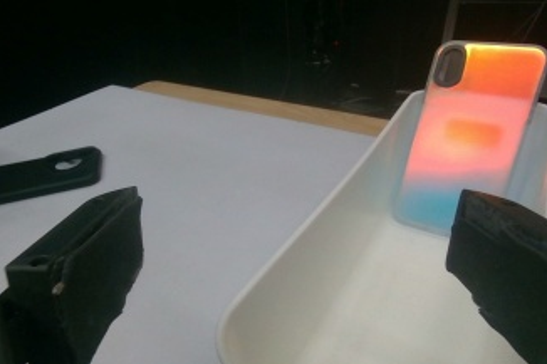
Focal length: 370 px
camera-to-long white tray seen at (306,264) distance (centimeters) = 18.0
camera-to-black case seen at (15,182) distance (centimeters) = 39.1
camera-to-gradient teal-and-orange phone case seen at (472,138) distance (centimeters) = 27.5
